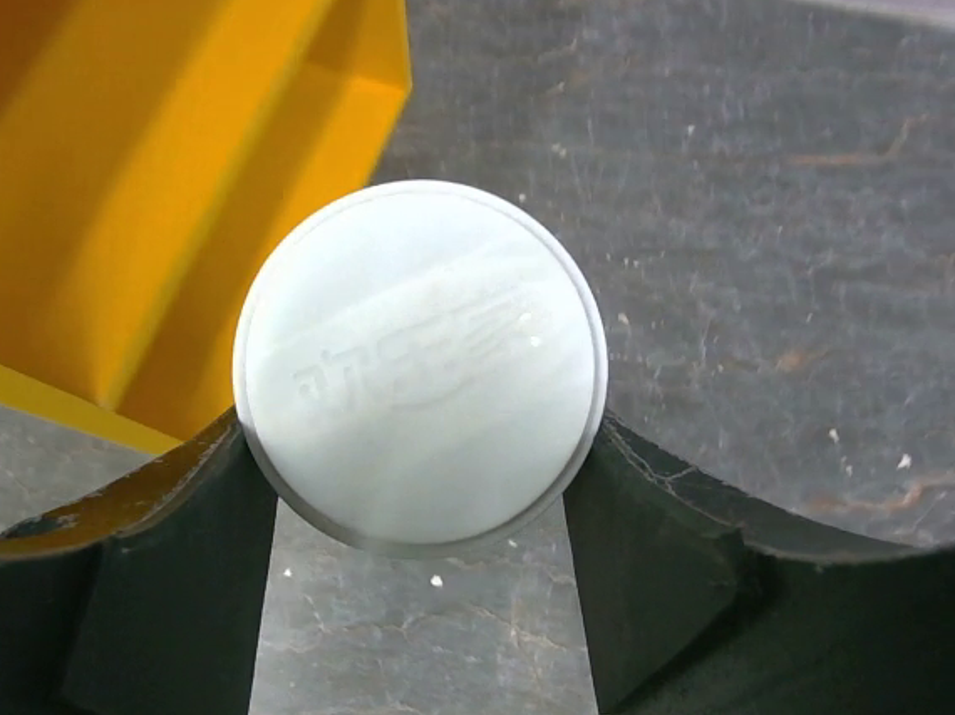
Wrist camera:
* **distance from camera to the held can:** 11.1 cm
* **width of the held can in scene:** 6.4 cm
